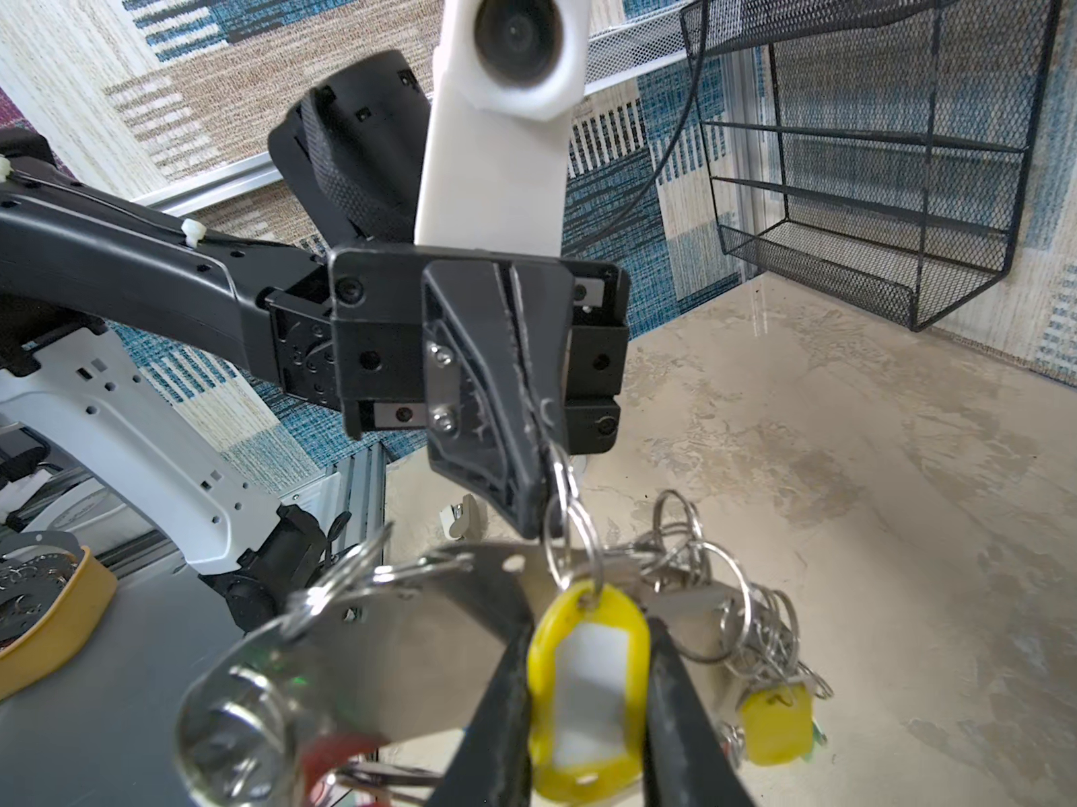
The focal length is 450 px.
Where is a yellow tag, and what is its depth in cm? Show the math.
Position in the image: (588, 654)
Endpoints: (530, 692), (646, 692)
Apparent size = 646 - 530 = 116 px
Actual size ≈ 1.8 cm
Distance from the camera = focal length × actual size / apparent size = 450 × 1.8 / 116 = 7.0 cm
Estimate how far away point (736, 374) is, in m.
0.610
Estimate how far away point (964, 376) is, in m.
0.490
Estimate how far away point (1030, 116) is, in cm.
38.3
